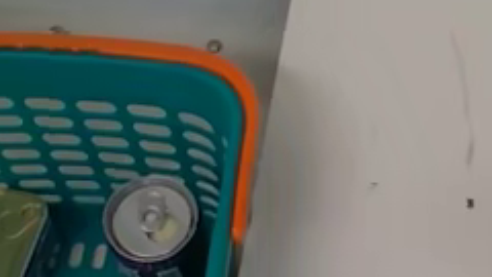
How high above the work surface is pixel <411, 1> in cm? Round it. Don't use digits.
zero centimetres

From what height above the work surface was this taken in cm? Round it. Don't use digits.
forty-three centimetres

